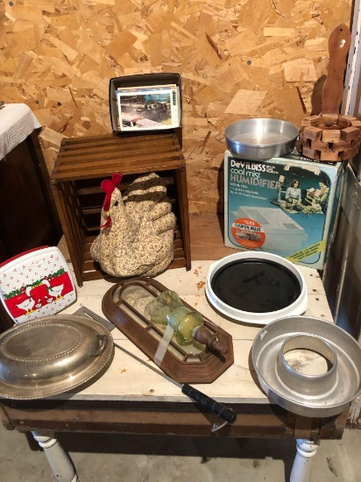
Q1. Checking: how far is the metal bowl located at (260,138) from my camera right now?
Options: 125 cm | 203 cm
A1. 203 cm

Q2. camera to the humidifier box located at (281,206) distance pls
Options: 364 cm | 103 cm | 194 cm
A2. 194 cm

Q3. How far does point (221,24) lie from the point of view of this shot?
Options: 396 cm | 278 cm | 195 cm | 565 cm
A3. 195 cm

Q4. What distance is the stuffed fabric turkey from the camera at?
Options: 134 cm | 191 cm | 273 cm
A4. 191 cm

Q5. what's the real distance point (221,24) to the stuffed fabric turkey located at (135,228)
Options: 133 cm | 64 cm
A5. 64 cm

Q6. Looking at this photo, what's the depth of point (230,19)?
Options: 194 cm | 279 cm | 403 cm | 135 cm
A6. 194 cm

